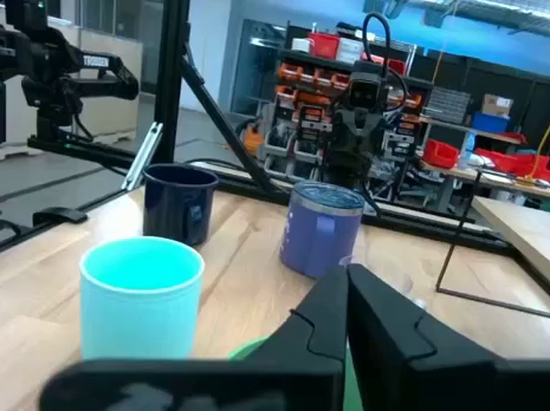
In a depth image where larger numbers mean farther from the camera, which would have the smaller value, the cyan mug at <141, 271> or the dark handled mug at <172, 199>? the cyan mug
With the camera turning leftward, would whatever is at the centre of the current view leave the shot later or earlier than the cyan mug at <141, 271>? earlier
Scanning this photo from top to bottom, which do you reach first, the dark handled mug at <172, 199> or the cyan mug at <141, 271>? the dark handled mug
